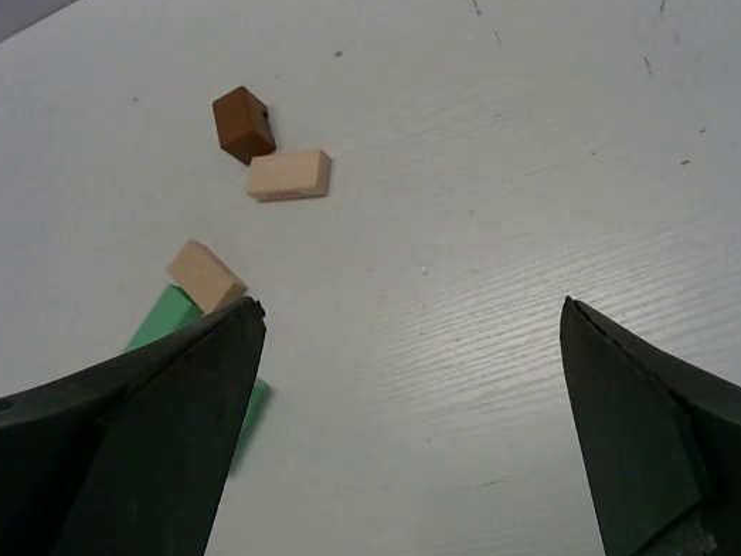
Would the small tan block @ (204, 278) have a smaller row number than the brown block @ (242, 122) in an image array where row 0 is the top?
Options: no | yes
no
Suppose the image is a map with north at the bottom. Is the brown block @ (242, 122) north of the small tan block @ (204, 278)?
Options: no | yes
no
